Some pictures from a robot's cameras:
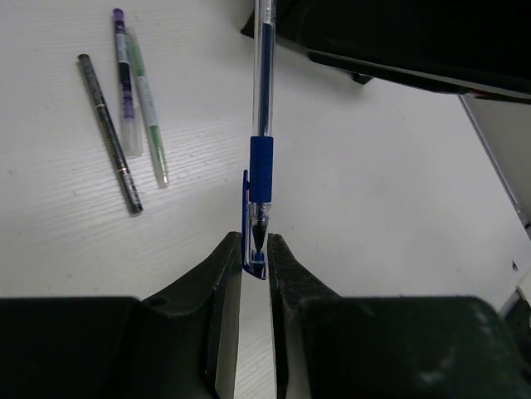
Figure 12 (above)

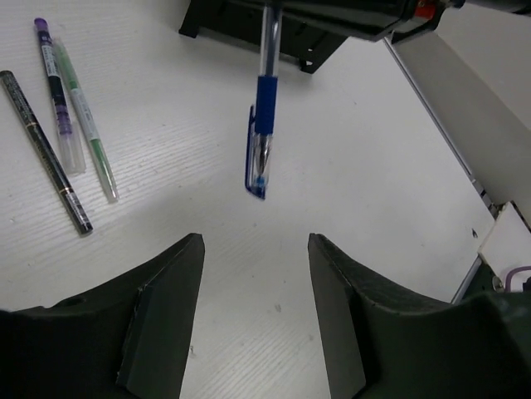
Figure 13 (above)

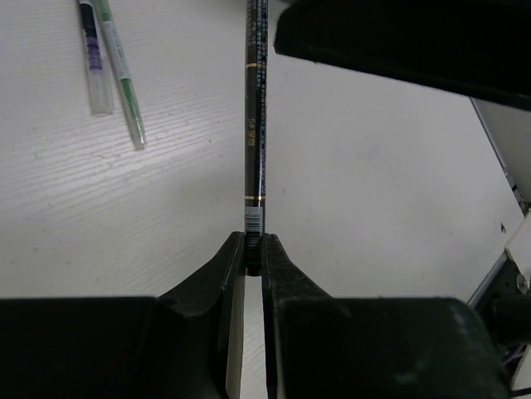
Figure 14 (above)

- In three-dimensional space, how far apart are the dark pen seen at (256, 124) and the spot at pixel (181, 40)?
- 19.7 cm.
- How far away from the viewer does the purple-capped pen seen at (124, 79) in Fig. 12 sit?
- 28.1 cm.
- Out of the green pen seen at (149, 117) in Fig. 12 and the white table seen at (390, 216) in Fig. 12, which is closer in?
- The green pen.
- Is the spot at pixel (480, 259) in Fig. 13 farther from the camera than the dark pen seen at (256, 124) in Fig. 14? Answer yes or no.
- Yes.
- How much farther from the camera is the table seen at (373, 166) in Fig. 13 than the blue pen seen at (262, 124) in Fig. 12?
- 31.7 cm.
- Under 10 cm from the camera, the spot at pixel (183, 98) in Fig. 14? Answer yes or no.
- No.
